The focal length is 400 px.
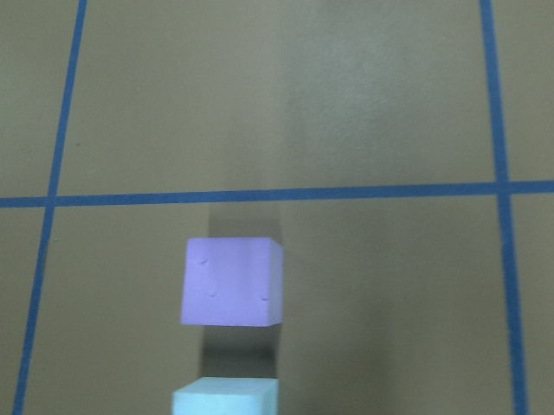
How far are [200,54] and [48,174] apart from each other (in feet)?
0.625

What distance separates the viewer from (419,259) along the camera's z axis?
31.6 cm

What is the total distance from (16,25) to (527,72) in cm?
52.2

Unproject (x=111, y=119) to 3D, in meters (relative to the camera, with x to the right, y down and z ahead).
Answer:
(-0.164, -0.086, 0.395)

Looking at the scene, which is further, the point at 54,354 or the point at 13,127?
the point at 13,127

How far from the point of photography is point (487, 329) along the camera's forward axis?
0.974 feet

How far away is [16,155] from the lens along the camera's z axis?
0.405 meters

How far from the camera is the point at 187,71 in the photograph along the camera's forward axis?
0.392 metres

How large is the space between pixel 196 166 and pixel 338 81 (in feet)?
0.494

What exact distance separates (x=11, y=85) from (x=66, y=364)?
0.297 meters

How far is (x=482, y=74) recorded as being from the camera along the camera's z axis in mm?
340

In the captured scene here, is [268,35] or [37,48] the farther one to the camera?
[37,48]

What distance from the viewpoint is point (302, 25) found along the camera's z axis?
381 mm

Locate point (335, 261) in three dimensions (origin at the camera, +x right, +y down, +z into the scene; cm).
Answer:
(4.8, 4.6, 32.7)

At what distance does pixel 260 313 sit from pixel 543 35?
1.085ft

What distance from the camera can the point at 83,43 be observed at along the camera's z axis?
42.2cm

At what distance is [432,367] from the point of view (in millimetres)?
298

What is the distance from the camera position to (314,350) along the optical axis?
315 mm

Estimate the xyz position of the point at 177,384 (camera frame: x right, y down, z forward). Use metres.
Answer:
(-0.081, 0.146, 0.327)

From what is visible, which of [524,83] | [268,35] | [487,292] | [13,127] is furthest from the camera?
[13,127]

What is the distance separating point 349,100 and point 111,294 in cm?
27.3

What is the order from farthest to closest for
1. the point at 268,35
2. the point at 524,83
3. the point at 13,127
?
the point at 13,127, the point at 268,35, the point at 524,83

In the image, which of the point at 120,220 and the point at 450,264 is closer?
the point at 450,264
